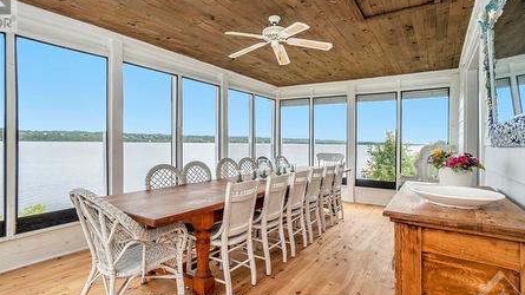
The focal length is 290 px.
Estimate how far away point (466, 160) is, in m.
1.64
